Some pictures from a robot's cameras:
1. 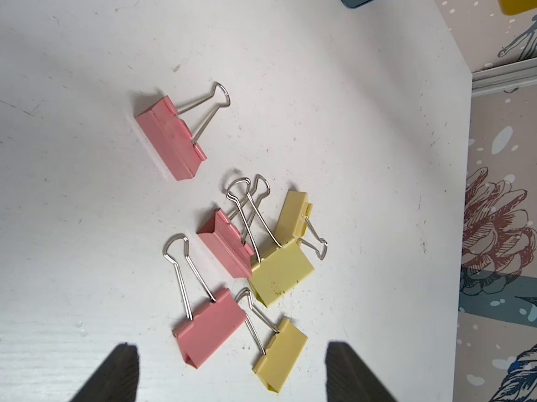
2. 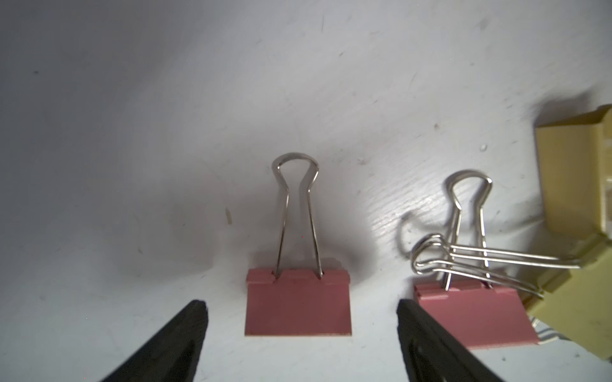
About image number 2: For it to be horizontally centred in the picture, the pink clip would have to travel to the left.
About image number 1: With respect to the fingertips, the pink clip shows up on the left side of the frame.
